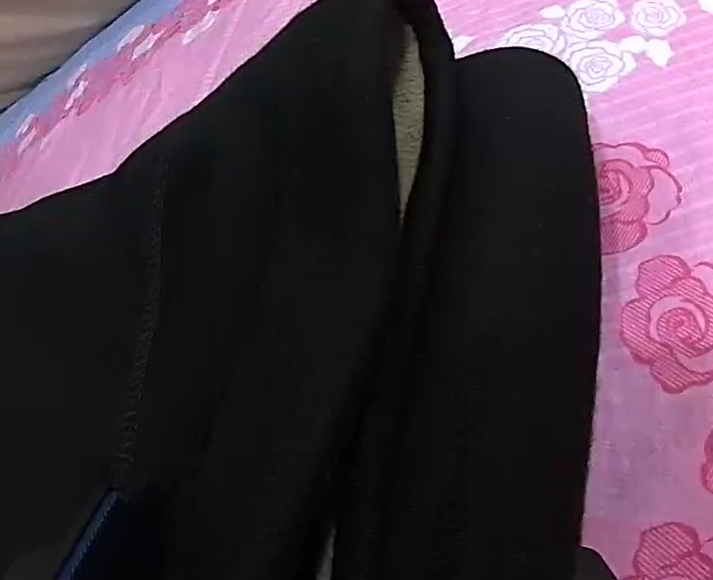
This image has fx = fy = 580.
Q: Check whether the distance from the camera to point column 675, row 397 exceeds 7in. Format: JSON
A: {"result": false}
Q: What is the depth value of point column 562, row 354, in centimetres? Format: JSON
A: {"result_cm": 11.0}
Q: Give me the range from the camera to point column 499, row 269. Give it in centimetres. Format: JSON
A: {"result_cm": 11.9}
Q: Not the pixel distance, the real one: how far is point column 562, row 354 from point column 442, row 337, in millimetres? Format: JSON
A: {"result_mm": 24}
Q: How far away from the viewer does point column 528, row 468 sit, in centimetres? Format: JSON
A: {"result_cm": 9.6}
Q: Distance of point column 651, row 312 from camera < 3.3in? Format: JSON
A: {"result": false}
